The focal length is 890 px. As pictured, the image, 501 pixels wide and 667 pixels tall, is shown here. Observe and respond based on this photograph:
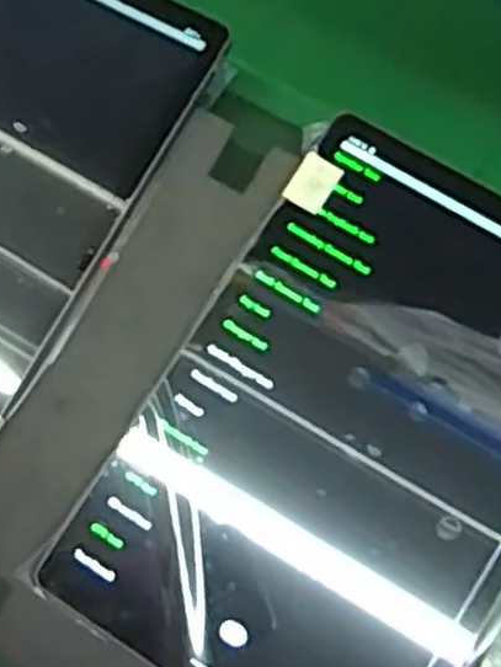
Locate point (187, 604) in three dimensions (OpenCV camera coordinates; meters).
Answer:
(-0.027, 0.114, 0.369)

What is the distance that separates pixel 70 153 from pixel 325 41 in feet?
0.551

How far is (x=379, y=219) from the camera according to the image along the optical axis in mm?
417

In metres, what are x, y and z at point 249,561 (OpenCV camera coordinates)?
(-0.001, 0.097, 0.377)

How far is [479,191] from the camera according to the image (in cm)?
42.1

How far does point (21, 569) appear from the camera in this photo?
1.224 ft

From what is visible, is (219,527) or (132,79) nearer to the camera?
(219,527)

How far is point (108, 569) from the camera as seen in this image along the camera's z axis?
37.2cm

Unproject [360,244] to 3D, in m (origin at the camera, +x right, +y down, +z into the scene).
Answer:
(0.048, -0.040, 0.413)

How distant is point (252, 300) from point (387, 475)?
0.096 m

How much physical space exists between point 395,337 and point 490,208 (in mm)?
73

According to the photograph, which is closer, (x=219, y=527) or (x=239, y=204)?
(x=219, y=527)

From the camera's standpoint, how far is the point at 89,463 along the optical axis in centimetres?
38.4

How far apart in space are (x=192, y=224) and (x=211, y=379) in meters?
0.078

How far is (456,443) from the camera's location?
39.6cm

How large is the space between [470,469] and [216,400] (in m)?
0.113

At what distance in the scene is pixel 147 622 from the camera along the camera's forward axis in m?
0.368

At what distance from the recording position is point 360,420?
1.292 feet

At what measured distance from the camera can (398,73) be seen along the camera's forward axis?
501 mm

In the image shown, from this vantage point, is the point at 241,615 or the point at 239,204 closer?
the point at 241,615

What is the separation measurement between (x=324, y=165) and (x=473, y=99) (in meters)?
0.121
